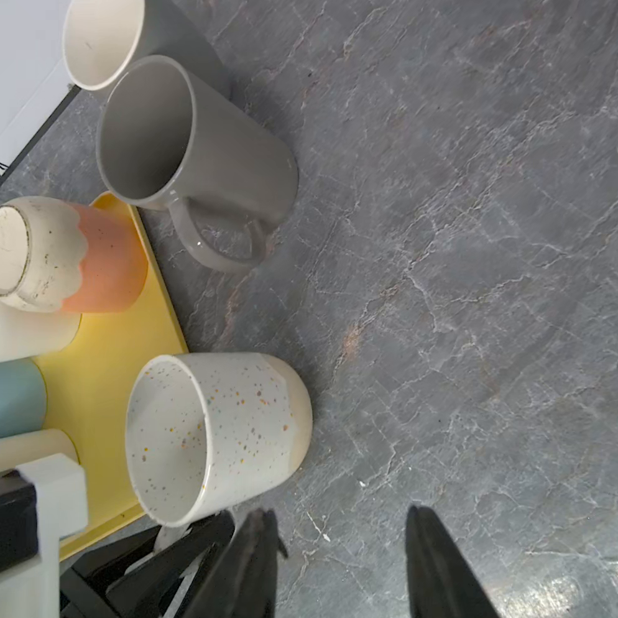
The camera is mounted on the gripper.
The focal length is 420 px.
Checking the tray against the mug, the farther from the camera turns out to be the tray.
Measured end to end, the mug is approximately 4.7 inches.
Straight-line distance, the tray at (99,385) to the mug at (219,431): 9.5 inches.
